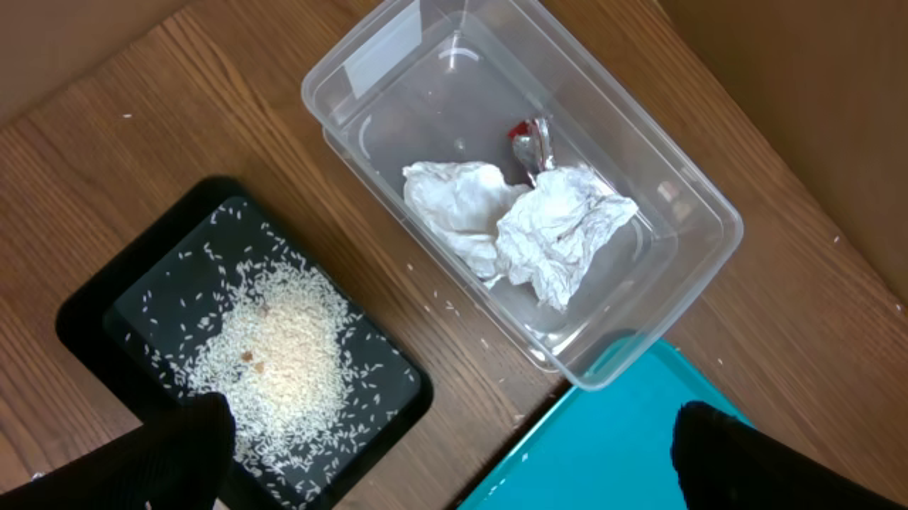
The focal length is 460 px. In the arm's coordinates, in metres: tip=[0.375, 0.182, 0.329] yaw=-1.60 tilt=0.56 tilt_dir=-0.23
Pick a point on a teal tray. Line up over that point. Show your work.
Teal tray: pixel (590, 459)
Going straight down, the gripper lands at: (410, 324)
Error right in the picture: about 0.171 m
Error up in the picture: about -0.127 m
Picture right, in the arm's axes = (cos(yaw), sin(yaw)) = (cos(-1.60), sin(-1.60)) = (-0.029, -1.000)
Picture up, in the arm's axes = (-sin(yaw), cos(yaw)) = (1.000, -0.029)
Move = error right * picture right + error up * picture up = 0.171 * (-0.029, -1.000) + (-0.127) * (1.000, -0.029) = (-0.132, -0.167) m
Goal = tip + move = (0.375, 0.182) + (-0.132, -0.167) = (0.243, 0.015) m
Length of the move = sqrt((-0.132)^2 + (-0.167)^2) = 0.213 m
Lined up before the move (within 0.02 m)? 0.213 >= 0.02, so no
